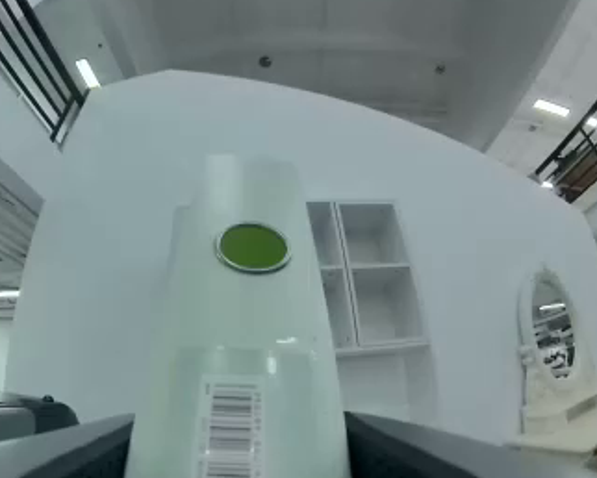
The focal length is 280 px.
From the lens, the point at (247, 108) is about one hundred ninety-three centimetres away.
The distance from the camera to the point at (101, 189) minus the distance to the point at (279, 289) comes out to one hundred forty-one centimetres.
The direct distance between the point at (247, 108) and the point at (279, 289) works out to two hundred ten centimetres.
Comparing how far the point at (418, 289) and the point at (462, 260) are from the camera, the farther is the point at (462, 260).
